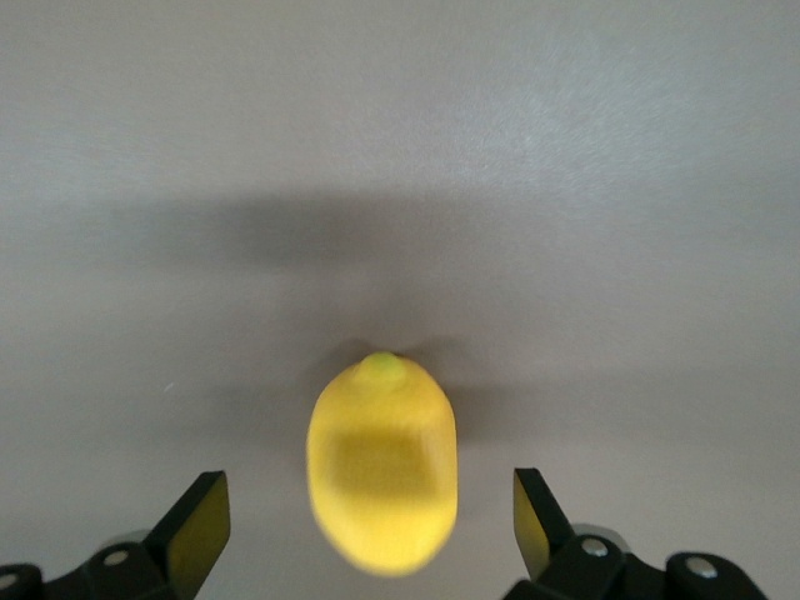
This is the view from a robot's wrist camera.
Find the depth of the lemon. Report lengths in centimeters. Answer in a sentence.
I'd estimate 17.7 centimetres.
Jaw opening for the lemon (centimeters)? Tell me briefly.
roughly 5.8 centimetres
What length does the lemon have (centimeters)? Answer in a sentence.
My estimate is 8.8 centimetres.
